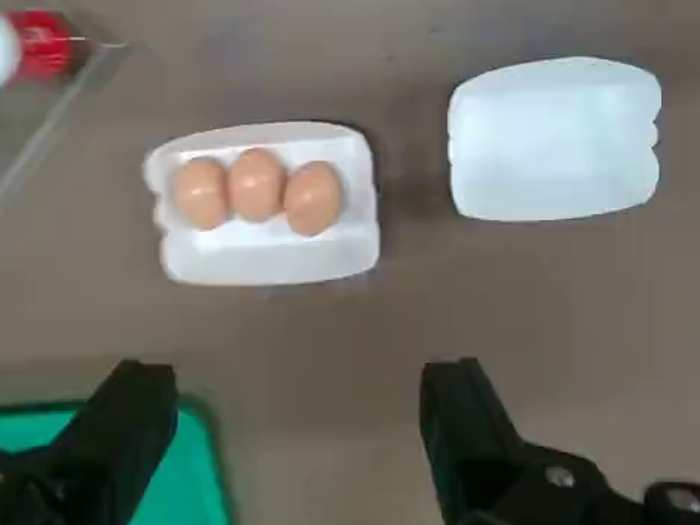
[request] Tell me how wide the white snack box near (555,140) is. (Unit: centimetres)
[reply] 15.5 centimetres.
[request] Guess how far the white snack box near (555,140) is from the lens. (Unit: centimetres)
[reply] 43.6 centimetres.
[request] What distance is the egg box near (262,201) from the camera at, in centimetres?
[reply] 43.5 centimetres.
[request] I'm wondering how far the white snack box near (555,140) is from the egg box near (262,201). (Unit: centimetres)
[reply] 22.7 centimetres.
